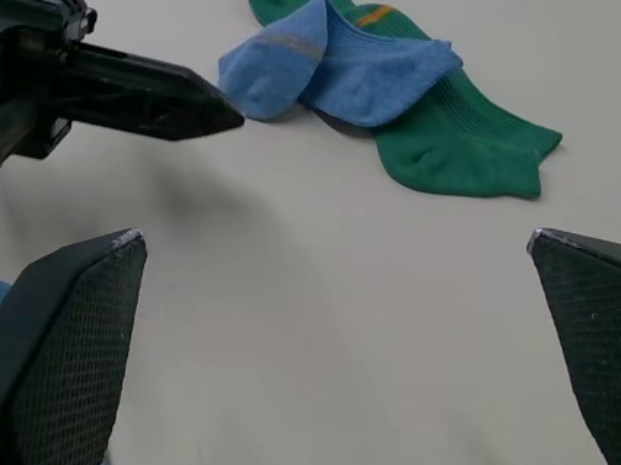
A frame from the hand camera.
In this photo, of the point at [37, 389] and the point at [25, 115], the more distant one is the point at [25, 115].
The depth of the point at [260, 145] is 34.0 centimetres.
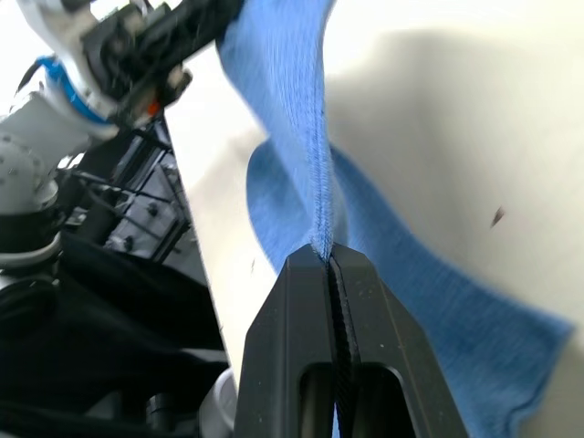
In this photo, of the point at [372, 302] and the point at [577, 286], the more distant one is the point at [577, 286].
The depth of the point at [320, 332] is 6.1 centimetres.
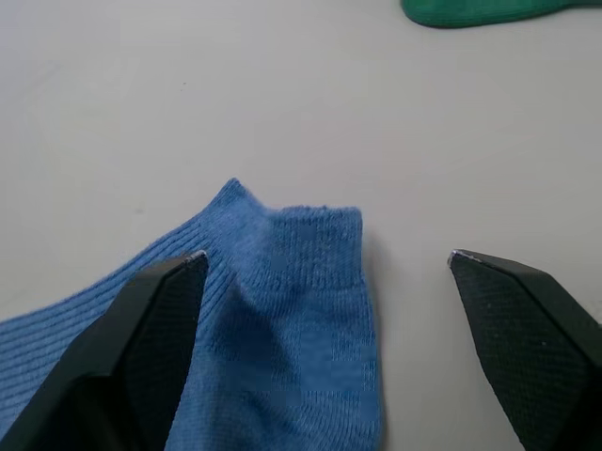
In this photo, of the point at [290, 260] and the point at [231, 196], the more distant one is the point at [231, 196].
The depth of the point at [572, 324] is 6.2 centimetres.
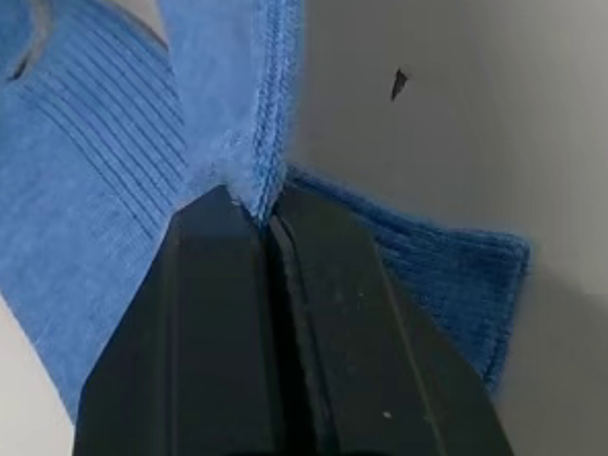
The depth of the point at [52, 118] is 20.3 centimetres.
